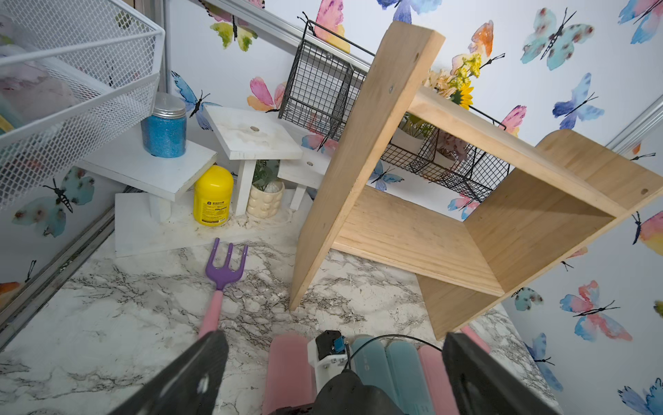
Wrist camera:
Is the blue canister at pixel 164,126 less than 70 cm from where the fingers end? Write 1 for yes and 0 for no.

1

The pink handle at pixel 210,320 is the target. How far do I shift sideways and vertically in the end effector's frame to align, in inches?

The in-plane displacement from the gripper axis to the pink handle at pixel 210,320 amounts to 8.2 in to the left and 9.6 in down.

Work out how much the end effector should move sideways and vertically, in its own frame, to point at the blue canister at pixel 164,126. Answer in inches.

The alignment correction needed for the blue canister at pixel 164,126 in the tool frame is 10.9 in to the left and 1.3 in up.

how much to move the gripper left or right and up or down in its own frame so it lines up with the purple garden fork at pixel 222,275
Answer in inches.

In the gripper's frame, pointing the fingers straight at the purple garden fork at pixel 222,275 calls for a shift of 8.9 in to the left and 9.1 in down.

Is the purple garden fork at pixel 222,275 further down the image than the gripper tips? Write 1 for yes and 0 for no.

0.

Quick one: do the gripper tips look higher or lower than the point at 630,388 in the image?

The gripper tips are higher in the image.

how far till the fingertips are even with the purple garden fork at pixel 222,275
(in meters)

Looks like 0.302 m.

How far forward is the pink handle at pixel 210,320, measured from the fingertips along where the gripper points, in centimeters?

Roughly 21.0 cm.

